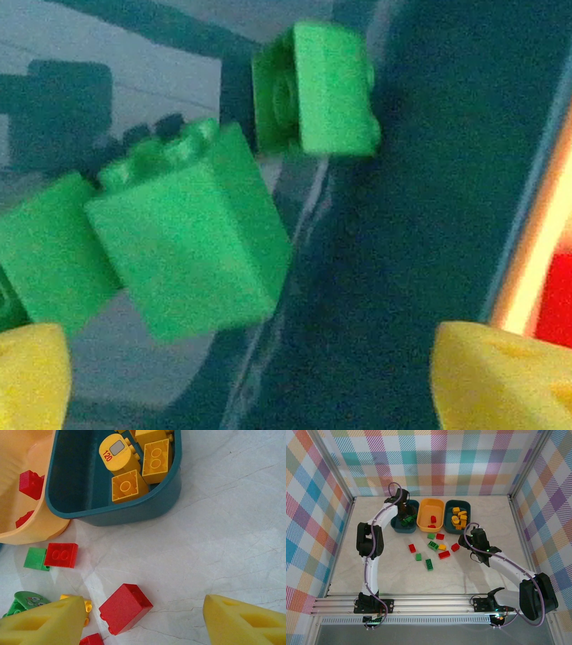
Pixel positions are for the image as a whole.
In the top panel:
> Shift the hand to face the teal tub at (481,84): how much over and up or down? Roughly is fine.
Right: 58 millimetres, up: 25 millimetres
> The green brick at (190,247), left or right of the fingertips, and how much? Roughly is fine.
Left: 13 millimetres
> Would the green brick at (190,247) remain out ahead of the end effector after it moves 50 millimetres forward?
No
